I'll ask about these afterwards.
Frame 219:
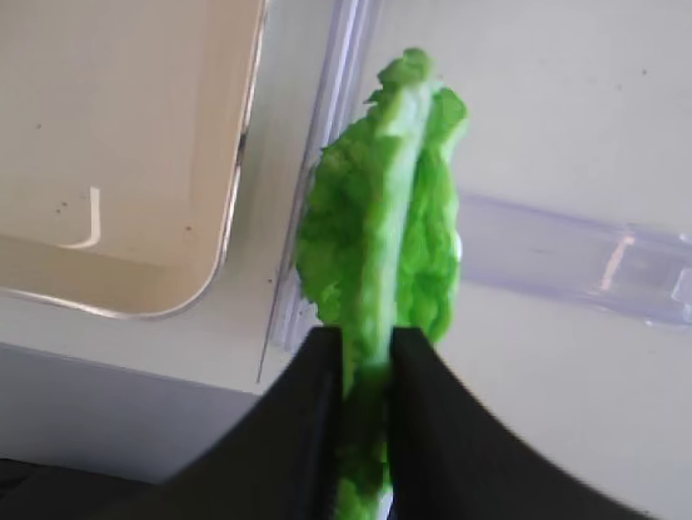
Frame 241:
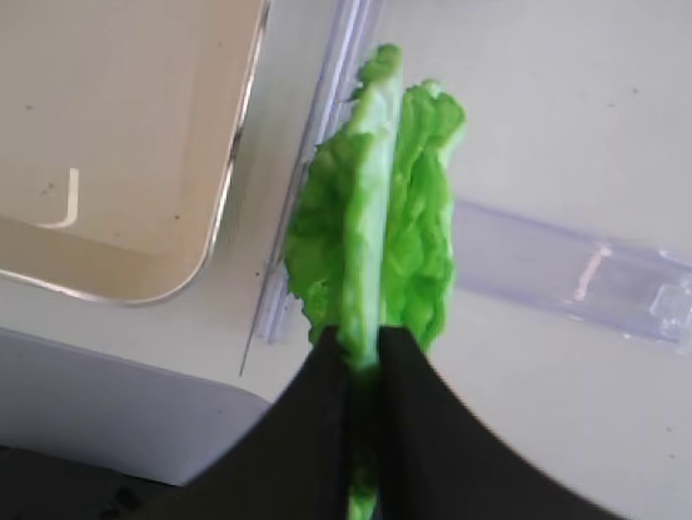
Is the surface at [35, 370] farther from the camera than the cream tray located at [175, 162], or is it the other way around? the surface at [35, 370]
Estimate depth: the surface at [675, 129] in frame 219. 21 cm
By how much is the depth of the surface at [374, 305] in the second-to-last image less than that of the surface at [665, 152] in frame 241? 11 cm
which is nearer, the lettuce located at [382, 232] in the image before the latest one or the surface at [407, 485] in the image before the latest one the surface at [407, 485] in the image before the latest one
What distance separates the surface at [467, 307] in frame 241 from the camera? 24 cm
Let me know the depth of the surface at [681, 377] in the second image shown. 25 cm
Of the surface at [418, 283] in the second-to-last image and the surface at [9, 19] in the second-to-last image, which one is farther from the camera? the surface at [9, 19] in the second-to-last image
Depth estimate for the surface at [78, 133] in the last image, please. 22 cm
